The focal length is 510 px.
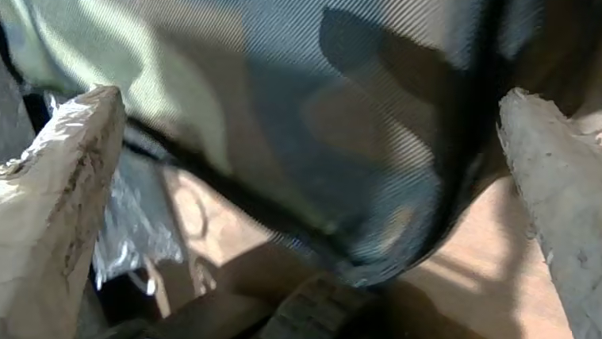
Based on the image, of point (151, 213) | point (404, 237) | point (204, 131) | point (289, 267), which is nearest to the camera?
point (404, 237)

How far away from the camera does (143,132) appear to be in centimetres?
25.6

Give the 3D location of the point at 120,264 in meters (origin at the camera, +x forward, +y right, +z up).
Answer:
(0.753, -0.269, -0.141)

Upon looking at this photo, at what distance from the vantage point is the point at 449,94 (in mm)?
142

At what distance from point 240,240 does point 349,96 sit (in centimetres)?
47.6

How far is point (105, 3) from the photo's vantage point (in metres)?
0.230

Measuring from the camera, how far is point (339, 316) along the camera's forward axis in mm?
426

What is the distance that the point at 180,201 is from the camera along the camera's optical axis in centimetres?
67.9

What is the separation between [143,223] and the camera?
2.413ft

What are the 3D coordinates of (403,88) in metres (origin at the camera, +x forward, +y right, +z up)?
(0.148, 0.029, 0.023)

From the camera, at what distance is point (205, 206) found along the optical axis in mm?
637

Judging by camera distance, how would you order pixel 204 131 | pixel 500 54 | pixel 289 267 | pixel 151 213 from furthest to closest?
pixel 151 213, pixel 289 267, pixel 204 131, pixel 500 54

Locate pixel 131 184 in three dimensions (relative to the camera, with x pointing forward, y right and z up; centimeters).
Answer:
(70.2, -23.7, -2.1)

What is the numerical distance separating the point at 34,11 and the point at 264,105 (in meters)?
0.178

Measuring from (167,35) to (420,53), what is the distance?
11.7cm

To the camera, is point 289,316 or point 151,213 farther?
point 151,213

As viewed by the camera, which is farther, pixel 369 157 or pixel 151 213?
pixel 151 213

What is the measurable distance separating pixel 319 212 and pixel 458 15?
0.091 meters

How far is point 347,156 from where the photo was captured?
173mm

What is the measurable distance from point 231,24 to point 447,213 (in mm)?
100

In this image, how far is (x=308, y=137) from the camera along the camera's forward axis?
18.1cm

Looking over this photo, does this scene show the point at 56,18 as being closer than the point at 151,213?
Yes
